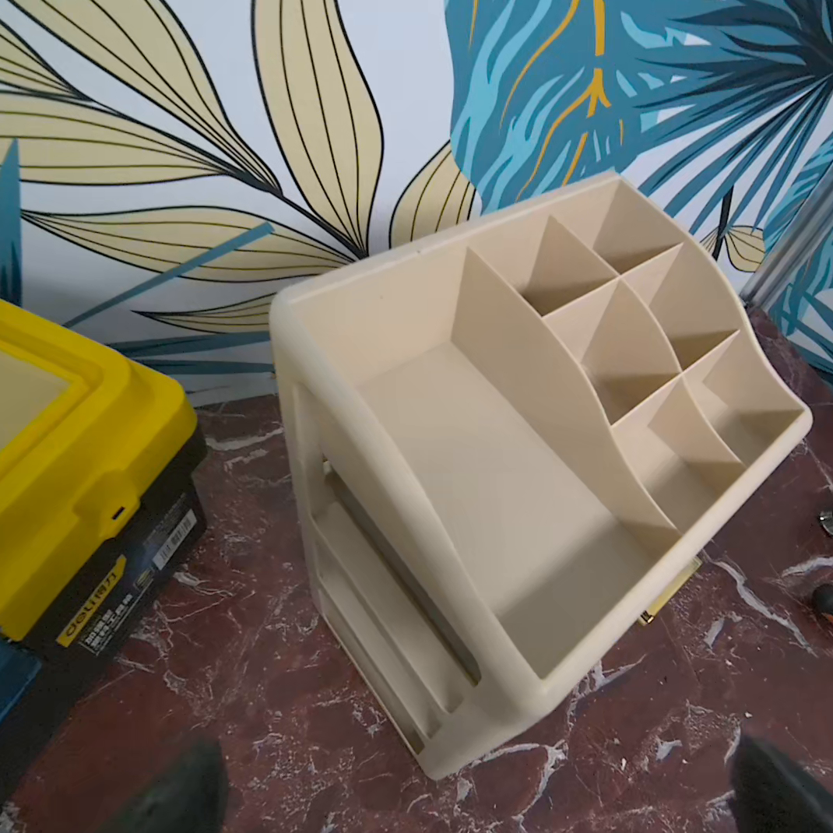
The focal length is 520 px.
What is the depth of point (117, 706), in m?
0.35
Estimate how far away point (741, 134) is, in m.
0.56
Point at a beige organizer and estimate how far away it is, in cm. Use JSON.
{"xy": [537, 406], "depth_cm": 24.2}
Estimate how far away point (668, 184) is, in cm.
56.7
